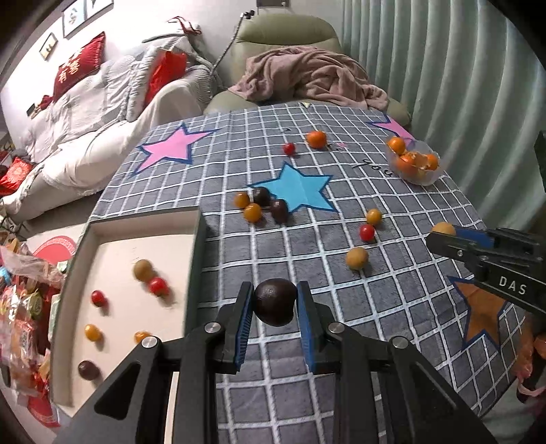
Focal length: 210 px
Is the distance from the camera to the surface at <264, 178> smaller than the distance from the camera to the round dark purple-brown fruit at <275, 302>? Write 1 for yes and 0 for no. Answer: 0
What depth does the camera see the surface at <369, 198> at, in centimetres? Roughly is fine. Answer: 29cm
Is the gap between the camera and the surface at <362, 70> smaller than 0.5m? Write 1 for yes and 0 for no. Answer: 0
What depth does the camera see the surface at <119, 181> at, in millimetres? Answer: 354mm
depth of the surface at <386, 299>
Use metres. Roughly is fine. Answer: 0.20m
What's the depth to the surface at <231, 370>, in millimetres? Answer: 65mm
